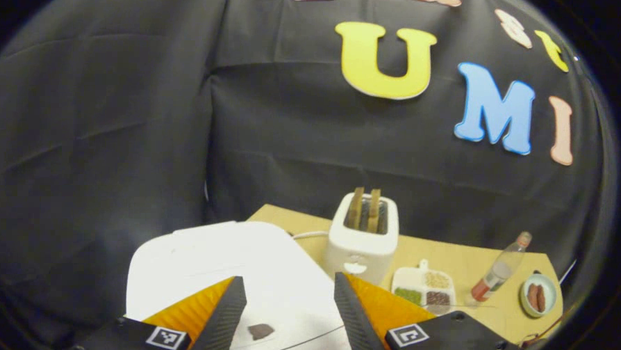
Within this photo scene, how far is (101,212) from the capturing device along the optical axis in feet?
1.694

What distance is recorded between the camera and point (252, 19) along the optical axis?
67.1cm

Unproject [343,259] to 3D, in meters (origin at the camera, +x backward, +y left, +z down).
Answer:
(-0.387, -0.065, 0.180)

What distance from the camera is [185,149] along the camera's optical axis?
31.22 inches

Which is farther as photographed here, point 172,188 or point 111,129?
point 172,188

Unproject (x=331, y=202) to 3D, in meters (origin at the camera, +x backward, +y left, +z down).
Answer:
(-0.860, -0.084, 0.123)

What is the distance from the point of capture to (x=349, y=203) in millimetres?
548

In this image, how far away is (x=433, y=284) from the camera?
0.454 meters

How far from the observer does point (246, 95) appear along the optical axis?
80.0 centimetres

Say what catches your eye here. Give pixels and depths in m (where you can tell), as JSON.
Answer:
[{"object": "rice cooker", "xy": [256, 259]}, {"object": "toaster", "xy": [362, 235], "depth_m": 0.420}]

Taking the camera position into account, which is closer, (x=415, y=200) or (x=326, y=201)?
(x=415, y=200)

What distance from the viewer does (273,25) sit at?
0.667 meters

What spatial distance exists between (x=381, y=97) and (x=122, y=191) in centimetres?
98.6

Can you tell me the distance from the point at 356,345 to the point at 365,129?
2.374 ft

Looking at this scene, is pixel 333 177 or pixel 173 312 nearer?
pixel 173 312

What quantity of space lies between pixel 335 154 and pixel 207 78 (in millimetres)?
643

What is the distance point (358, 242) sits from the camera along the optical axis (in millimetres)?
399

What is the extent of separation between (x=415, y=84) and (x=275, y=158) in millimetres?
610
